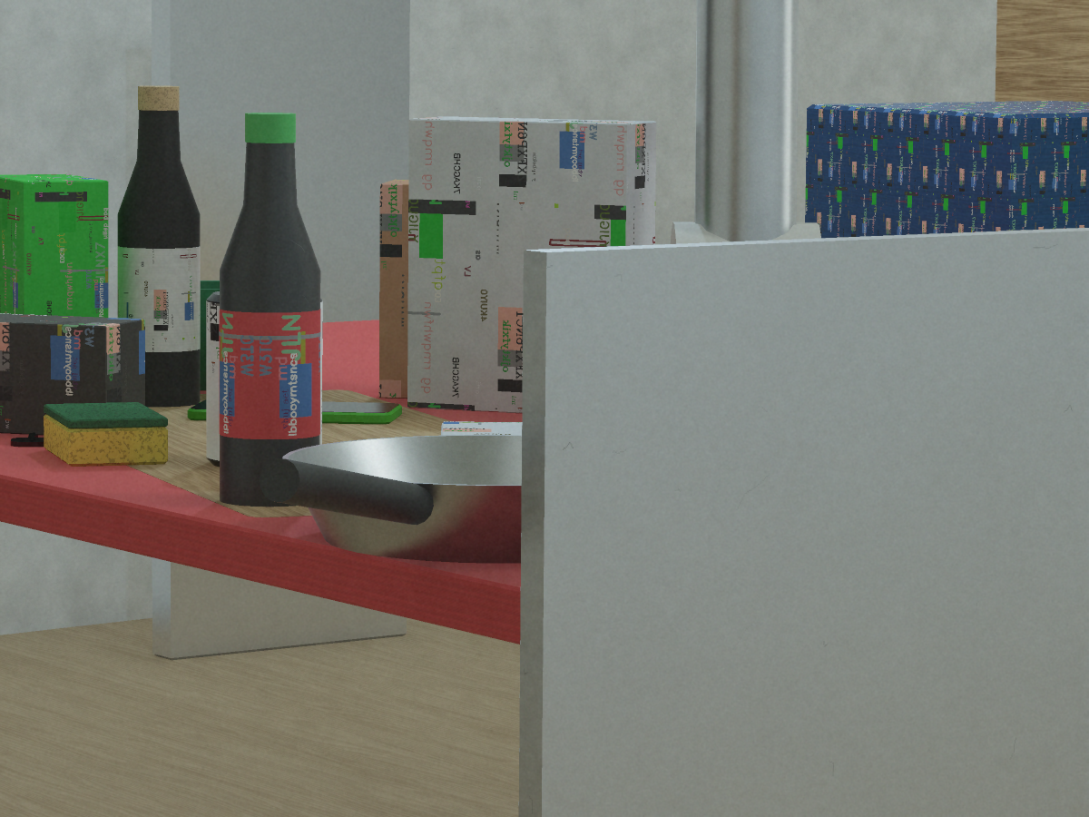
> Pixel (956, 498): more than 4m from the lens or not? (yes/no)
No.
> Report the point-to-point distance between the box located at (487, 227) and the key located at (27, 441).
Straight line: 0.41m.
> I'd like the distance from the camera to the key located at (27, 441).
It's 2.71m away.
